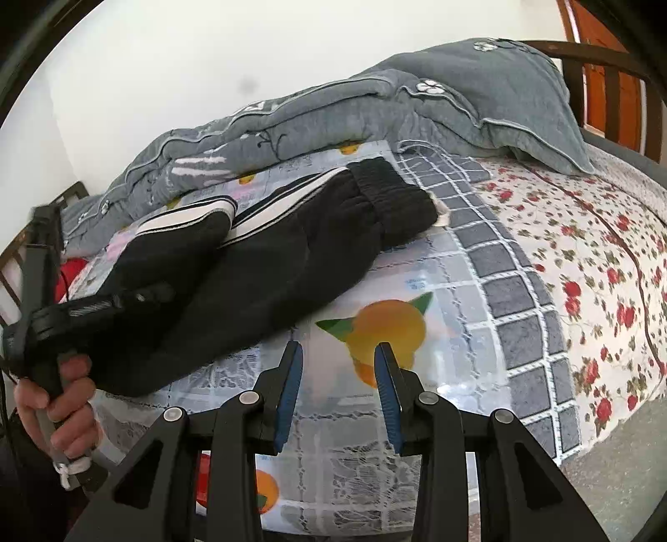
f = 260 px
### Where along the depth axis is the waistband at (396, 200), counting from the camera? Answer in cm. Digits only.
21.9

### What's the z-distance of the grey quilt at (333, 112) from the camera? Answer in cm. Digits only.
43.3

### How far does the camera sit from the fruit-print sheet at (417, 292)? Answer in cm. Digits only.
18.4

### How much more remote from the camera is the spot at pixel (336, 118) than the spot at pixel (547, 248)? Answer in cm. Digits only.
26.3

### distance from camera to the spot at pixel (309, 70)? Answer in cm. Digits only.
57.4

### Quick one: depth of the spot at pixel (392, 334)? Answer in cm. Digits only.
16.8

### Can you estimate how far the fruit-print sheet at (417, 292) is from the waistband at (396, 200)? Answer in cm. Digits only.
8.9

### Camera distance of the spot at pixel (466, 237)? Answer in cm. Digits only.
21.3

